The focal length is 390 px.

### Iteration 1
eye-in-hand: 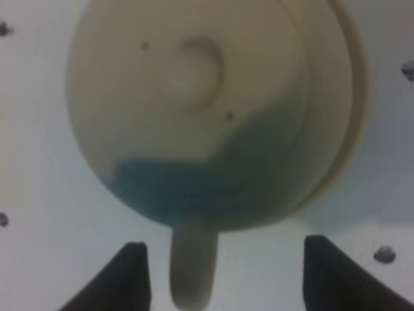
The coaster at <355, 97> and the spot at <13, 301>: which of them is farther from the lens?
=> spot at <13, 301>

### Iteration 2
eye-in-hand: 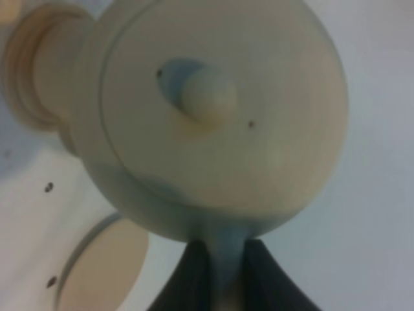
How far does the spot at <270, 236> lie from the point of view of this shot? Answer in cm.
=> 53.3
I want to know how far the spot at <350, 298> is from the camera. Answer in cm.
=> 50.2
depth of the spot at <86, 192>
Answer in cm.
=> 29.7
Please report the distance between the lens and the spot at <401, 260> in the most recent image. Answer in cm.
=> 46.4
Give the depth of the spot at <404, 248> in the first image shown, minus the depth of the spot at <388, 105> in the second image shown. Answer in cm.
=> -27.2
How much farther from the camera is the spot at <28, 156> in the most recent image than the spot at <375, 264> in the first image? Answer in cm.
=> 7.1
